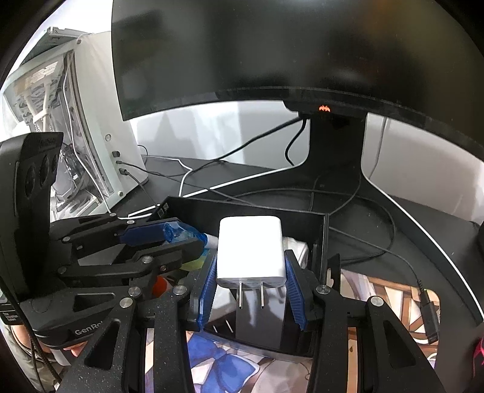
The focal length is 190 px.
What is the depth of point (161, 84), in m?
0.160
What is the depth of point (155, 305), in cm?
7.1
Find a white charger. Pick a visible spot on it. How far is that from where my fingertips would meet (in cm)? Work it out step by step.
Where the fingertips would meet: at (252, 260), depth ≈ 12.9 cm
White charger: at (250, 249), depth ≈ 10.8 cm
Ahead = object depth - fingertip depth = 10.8 - 12.9 = -2.1 cm
Right of the fingertips ≈ -0.1 cm
Down from the fingertips ≈ -1.3 cm
Distance = √(ahead² + right² + down²) = √((-2.1)² + (-0.1)² + (-1.3)²) = 2.5 cm
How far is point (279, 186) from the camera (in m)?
0.323
